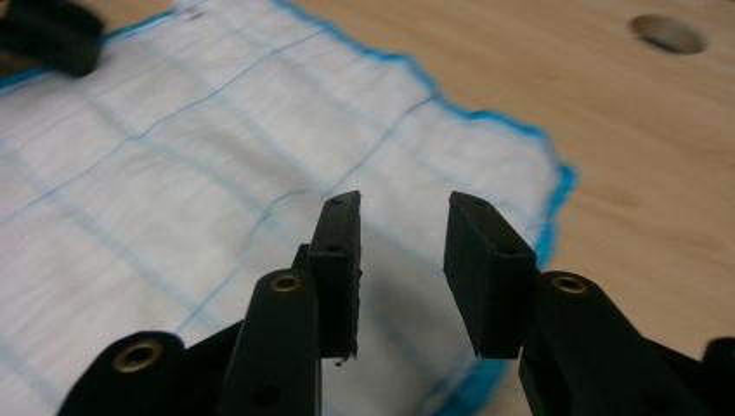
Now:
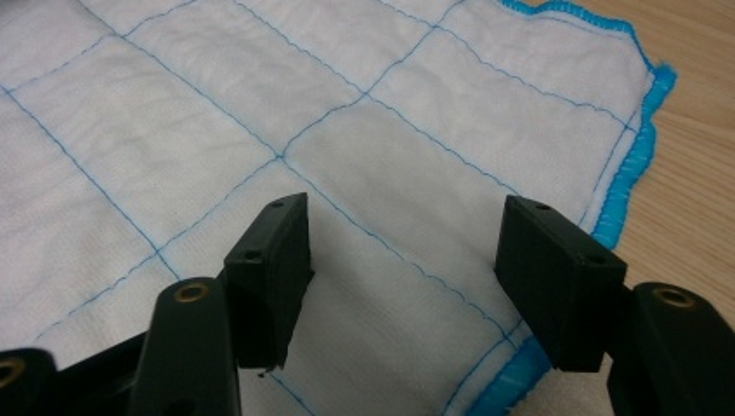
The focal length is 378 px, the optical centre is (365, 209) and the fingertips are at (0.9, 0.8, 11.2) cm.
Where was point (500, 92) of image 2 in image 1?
[437, 193]
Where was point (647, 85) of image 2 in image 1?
[551, 185]
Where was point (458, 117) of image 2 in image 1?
[404, 213]
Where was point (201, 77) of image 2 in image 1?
[202, 166]
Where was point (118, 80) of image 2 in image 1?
[137, 177]
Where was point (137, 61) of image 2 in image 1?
[152, 159]
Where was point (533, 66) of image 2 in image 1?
[464, 170]
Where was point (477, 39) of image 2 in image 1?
[423, 144]
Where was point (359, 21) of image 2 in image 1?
[329, 127]
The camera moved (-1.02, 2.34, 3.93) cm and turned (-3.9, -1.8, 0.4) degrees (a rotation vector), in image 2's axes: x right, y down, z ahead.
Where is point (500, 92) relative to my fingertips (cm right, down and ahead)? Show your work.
Match in image 1: (437, 193)
Lens distortion: small
With the camera's turn undone = (437, 193) rotated by (3.9, 1.8, -0.4) degrees = (450, 166)
Parallax in y = 166 - 92 = 74 px
Pixels from centre = 166 - 209 = -43 px
Depth = (focal length * move down - pixels from centre * move ahead) / parallax = (378 * 2.34 - (-43) * 3.93) / 74 = (884.52 - (-168.99)) / 74 = 1053.51 / 74 = 14.2 cm
Right of the camera = (x - centre x) * depth / focal length = (500 - 365) * 14.2 / 378 = 5.1 cm
Down from the camera = (y - centre y) * depth / focal length = (92 - 209) * 14.2 / 378 = -4.4 cm
From the fingertips = (right, down, depth) - fingertips = (5.1, -4.4, 14.2) - (0.9, 0.8, 11.2) = (4.2, -5.2, 3.0) cm
Would closing now pinch that exact spot? no
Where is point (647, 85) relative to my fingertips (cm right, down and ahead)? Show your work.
Match in image 1: (551, 185)
Lens distortion: small
With the camera's turn undone = (551, 185) rotated by (3.9, 1.8, -0.4) degrees = (567, 157)
Parallax in x = 567 - 647 = -80 px
Pixels from centre = 567 - 365 = 202 px
Depth = (focal length * move right - pixels from centre * move ahead) / parallax = (378 * (-1.02) - 202 * 3.93) / (-80) = (-385.56 - 793.86) / (-80) = -1179.42 / (-80) = 14.7 cm
Right of the camera ≈ 11.1 cm
Down from the camera ≈ -4.9 cm
From the fingertips = (right, down, depth) - fingertips = (11.1, -4.9, 14.7) - (0.9, 0.8, 11.2) = (10.2, -5.7, 3.5) cm
Would closing now pinch that exact spot? no
